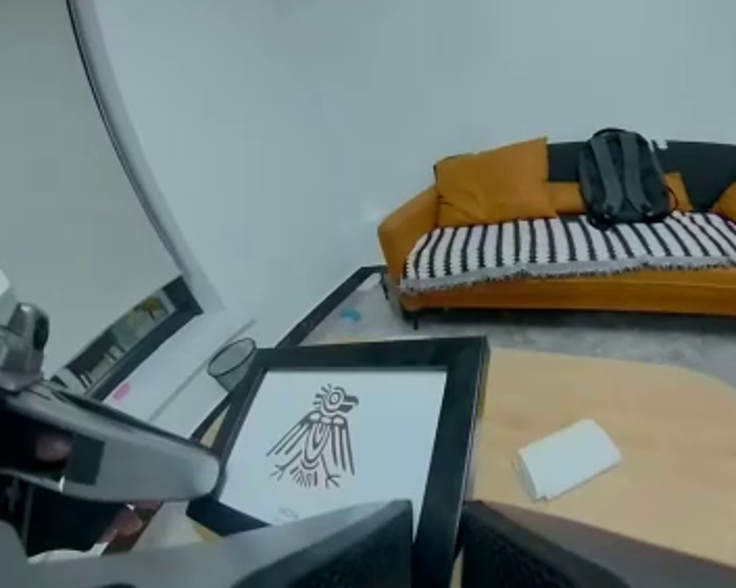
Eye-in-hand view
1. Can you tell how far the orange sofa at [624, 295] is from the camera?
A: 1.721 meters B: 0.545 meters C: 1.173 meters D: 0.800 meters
D
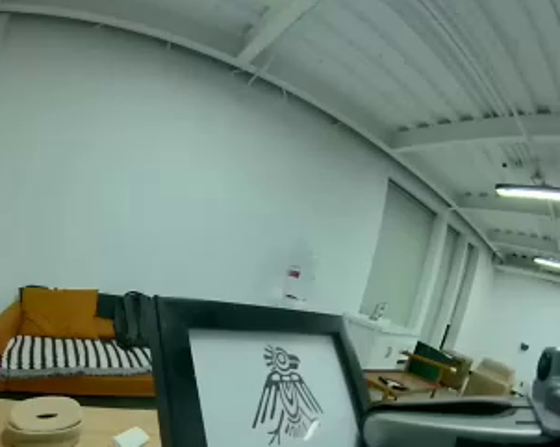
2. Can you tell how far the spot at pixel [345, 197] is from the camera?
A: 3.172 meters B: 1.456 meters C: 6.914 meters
A
